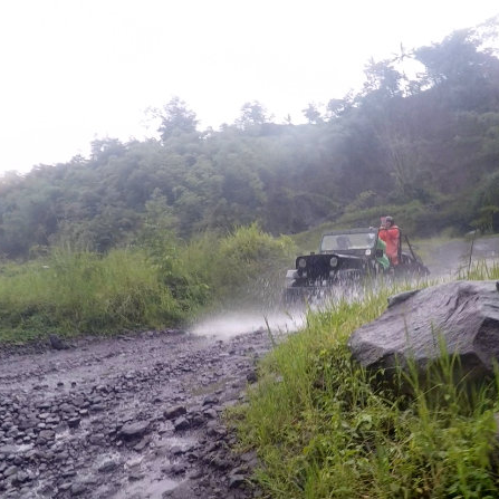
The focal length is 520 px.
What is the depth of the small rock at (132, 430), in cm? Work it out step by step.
Edges: (117, 435), (150, 427)
Actual span ≈ 24.9 cm
Apparent span = √((150 − 117)² + (435 − 427)²) = 34 px
Distance = focal length × actual span / apparent span = 520 × 24.9 / 34 = 380.8 cm
